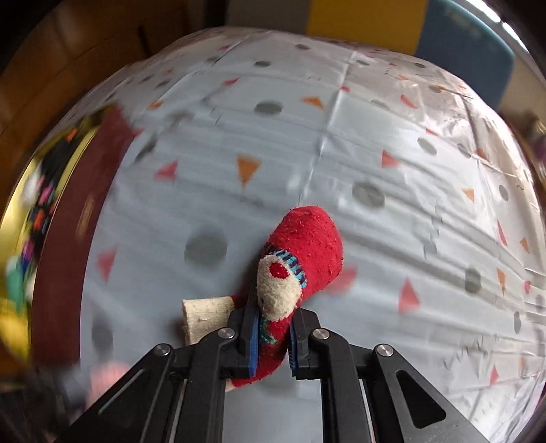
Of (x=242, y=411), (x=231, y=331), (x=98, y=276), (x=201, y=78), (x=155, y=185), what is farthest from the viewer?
(x=201, y=78)

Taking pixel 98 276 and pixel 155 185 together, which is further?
pixel 155 185

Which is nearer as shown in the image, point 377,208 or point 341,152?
point 377,208

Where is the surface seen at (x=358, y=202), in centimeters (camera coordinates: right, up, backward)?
(7.0, 2.9, -15.7)

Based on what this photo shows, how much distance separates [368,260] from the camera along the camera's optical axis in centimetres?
14.0

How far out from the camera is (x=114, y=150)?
163 millimetres

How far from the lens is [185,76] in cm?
24.8

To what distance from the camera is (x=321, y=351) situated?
0.072m

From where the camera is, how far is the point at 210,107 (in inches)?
8.13

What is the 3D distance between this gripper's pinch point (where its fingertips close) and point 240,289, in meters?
0.022

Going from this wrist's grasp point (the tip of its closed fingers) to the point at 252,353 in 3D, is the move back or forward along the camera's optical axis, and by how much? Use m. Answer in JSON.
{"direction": "back", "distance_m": 0.057}

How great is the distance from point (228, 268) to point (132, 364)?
106 millimetres

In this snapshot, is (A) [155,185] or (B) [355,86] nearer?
(A) [155,185]

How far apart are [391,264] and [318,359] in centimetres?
10.3

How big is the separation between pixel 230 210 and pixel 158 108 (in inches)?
8.28

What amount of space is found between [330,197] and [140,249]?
15.4 cm

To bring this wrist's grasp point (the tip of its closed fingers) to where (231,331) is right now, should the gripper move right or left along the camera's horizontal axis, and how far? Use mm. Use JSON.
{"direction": "left", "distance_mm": 17}

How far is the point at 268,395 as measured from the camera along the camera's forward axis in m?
0.106

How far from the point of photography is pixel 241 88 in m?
0.224

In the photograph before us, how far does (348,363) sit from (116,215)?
20.1 centimetres

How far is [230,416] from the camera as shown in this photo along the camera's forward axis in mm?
98

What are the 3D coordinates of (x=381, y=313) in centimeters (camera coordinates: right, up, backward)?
(7.7, -5.3, -12.6)

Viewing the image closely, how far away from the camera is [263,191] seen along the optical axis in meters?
0.160

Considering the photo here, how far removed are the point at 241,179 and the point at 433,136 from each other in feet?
0.888

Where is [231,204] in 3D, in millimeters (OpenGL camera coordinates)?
(-30, 26, -155)

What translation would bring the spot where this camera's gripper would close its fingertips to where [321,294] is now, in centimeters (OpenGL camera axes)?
(3.2, 0.0, -0.2)

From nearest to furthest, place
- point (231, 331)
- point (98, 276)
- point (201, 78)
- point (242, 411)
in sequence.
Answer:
point (231, 331) < point (242, 411) < point (98, 276) < point (201, 78)
